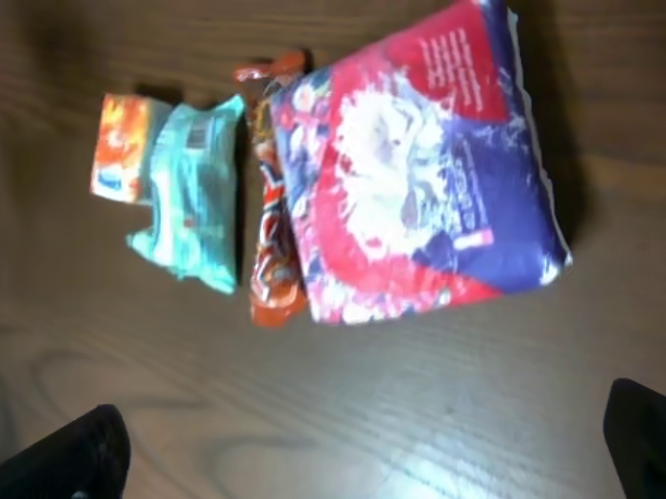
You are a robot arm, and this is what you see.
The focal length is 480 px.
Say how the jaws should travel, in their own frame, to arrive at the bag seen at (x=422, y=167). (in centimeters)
3 centimetres to the right, 2 centimetres up and 13 centimetres forward

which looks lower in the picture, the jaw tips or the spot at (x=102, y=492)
the spot at (x=102, y=492)

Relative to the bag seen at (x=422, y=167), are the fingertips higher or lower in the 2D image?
lower

